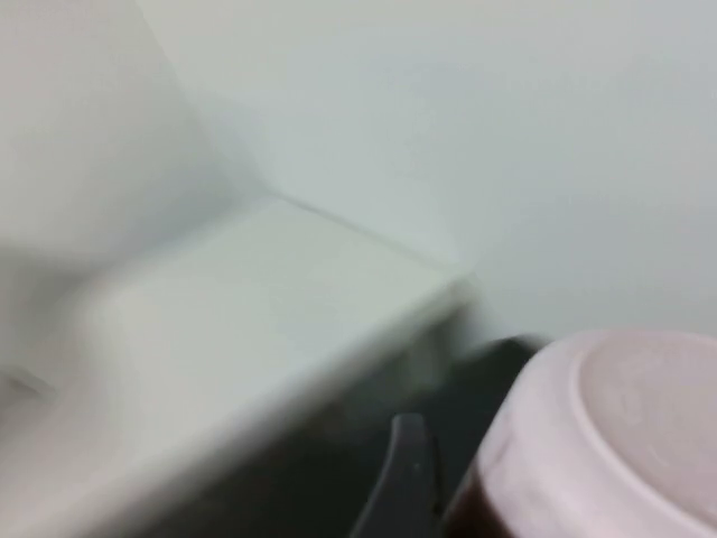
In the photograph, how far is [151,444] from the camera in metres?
0.701

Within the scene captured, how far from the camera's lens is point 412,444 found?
9.9 cm

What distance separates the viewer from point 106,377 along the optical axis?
0.854 m

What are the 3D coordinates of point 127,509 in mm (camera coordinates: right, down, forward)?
(-215, 225, 660)

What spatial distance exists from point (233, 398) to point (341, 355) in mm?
122

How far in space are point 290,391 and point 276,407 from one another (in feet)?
0.071

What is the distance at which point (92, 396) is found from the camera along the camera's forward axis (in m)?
0.828

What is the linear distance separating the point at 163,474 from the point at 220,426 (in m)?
0.070

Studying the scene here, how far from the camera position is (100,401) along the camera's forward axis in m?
0.811

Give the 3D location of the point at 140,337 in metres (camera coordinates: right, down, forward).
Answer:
(-0.280, 0.082, 0.912)

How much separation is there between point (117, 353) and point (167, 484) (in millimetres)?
279

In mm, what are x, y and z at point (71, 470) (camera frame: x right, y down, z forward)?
(-290, 202, 713)

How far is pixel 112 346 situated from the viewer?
36.31 inches

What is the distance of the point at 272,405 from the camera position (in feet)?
2.286

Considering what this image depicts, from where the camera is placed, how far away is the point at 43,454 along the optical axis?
29.87 inches

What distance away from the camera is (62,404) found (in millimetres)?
839

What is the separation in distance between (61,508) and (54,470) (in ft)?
0.231
